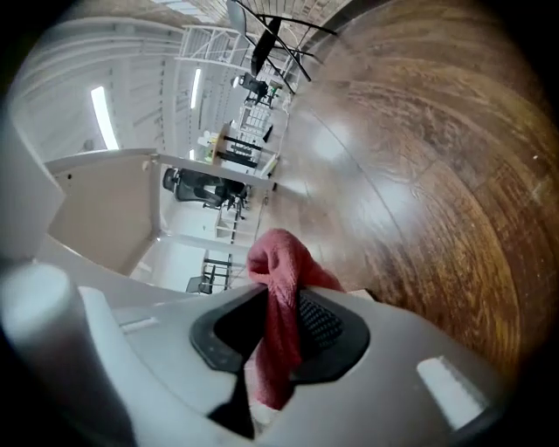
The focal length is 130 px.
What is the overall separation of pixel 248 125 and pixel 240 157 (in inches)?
80.39

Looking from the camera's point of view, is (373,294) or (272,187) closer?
(373,294)

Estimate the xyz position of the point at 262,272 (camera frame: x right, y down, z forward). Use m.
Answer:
(-0.019, 0.047, 0.114)

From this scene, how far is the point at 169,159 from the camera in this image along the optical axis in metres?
0.550

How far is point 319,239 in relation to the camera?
0.305 m

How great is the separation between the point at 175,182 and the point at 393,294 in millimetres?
2018

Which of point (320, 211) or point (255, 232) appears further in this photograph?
point (255, 232)

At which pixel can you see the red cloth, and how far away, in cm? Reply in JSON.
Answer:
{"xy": [280, 287], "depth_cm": 9.6}

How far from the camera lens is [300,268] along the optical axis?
105 millimetres

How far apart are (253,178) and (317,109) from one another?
0.455m

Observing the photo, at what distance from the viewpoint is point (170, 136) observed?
8.761 feet

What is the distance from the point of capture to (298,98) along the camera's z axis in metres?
0.751

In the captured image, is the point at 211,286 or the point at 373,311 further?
the point at 211,286

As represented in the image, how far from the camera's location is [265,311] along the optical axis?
0.094 meters

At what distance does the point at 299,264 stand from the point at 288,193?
465 mm

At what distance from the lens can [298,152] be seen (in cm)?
53.7

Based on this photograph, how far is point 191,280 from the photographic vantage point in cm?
241.2

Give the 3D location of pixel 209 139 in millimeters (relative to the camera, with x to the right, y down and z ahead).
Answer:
(-1225, -1358, 1820)
